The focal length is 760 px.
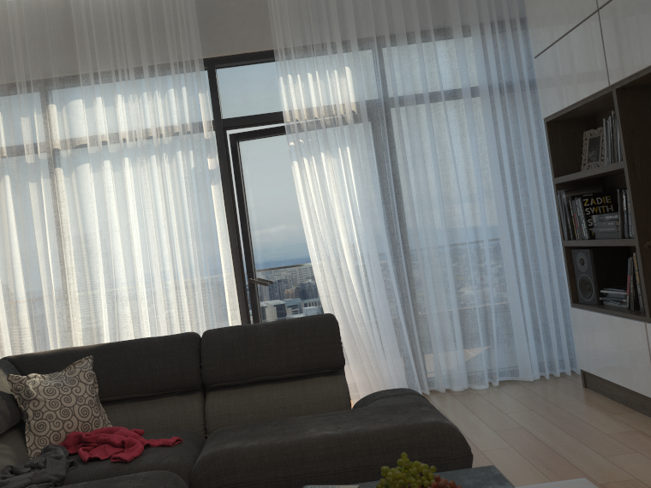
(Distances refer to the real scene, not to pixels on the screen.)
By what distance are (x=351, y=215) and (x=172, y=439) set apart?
2.53 m

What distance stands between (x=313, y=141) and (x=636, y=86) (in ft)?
6.63

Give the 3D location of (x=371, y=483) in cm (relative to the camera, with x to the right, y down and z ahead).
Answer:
(14, 74, 240)

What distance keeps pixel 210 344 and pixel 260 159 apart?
2.31m

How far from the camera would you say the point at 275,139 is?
5505 millimetres

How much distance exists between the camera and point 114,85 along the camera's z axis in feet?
16.5

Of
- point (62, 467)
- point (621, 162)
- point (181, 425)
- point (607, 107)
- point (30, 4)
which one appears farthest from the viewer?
point (30, 4)

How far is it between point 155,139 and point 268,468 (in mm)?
2910

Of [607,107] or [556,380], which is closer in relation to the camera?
[607,107]

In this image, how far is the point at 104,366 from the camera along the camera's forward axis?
3.42 metres

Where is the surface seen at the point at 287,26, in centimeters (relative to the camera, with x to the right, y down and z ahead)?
(-26, -146, 504)

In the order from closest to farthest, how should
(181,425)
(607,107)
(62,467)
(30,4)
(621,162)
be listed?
1. (62,467)
2. (181,425)
3. (621,162)
4. (607,107)
5. (30,4)

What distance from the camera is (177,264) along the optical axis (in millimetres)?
5170

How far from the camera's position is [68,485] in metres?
2.66

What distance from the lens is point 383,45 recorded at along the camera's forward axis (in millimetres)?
5114

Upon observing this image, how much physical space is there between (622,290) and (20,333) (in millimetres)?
3812

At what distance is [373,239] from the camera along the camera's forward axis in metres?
5.04

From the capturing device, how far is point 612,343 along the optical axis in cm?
426

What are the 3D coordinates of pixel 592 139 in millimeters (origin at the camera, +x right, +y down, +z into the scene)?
(1642, -643, 4745)

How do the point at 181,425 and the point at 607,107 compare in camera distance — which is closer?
the point at 181,425

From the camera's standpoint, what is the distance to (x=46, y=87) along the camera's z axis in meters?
5.11

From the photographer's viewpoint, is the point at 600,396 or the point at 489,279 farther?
the point at 489,279

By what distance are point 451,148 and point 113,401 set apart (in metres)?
2.83
